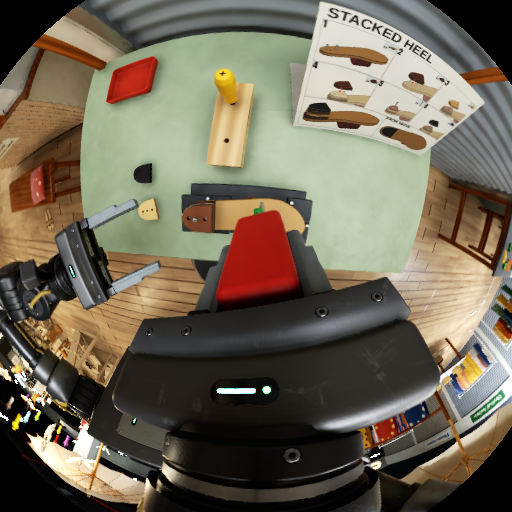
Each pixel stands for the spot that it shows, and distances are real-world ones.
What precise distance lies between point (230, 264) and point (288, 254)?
0.107 feet

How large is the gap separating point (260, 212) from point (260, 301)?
0.371ft

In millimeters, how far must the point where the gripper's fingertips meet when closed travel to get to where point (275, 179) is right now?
317

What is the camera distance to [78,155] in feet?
3.226

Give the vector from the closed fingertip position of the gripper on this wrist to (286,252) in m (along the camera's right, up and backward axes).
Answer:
(0.011, -0.005, 0.052)

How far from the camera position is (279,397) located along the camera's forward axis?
0.036 meters

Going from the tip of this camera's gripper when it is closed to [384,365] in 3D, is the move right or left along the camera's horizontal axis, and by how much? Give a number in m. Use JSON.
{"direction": "right", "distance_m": 0.027}

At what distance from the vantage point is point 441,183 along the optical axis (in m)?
1.088

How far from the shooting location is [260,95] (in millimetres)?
323

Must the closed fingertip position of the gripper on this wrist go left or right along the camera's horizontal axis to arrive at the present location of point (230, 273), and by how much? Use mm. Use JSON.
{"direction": "left", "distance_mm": 19}

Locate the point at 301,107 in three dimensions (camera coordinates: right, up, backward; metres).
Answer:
(0.095, 0.309, -0.291)

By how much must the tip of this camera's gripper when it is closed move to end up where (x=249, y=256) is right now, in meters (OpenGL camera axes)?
(-0.009, -0.007, 0.047)

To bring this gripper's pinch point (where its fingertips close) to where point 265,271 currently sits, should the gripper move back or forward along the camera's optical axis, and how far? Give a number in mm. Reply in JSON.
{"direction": "back", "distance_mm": 63}

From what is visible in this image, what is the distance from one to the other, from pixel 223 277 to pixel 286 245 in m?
0.041

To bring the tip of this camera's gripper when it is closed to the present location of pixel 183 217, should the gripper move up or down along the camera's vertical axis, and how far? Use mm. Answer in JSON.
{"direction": "up", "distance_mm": 64}

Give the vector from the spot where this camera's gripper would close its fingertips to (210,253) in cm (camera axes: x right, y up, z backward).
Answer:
(-12.9, 0.0, -34.1)

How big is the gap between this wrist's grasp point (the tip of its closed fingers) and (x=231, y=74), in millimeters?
251

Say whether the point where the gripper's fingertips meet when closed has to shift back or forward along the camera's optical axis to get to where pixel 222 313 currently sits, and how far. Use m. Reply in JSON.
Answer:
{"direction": "back", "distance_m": 0.084}

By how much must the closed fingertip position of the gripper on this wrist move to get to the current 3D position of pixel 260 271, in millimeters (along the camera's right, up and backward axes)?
(-3, -14, 62)

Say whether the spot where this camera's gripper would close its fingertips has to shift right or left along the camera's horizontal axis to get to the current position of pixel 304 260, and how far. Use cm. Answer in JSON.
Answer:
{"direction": "right", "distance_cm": 2.2}
